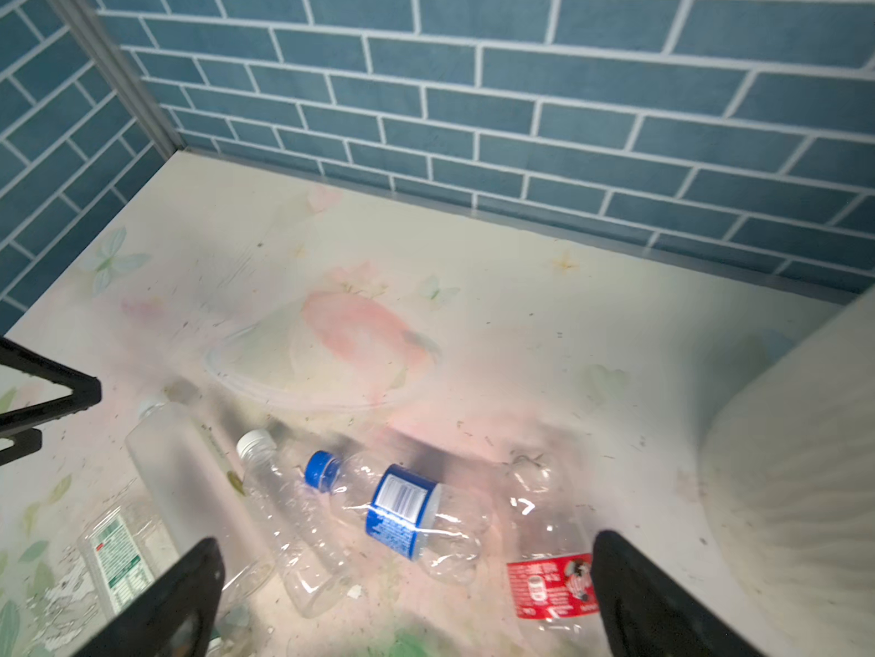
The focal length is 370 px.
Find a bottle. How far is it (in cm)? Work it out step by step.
Location: (428, 519)
Opposite edges: (304, 475), (481, 548)
Apparent size = √((481 - 304)² + (548 - 475)²) = 191 px
Real size ≈ 15.6 cm
Depth = focal length · real size / apparent size = 370 · 15.6 / 191 = 30.2 cm
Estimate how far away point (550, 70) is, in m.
0.345
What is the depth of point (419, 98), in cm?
42.2
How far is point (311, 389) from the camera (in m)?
0.403
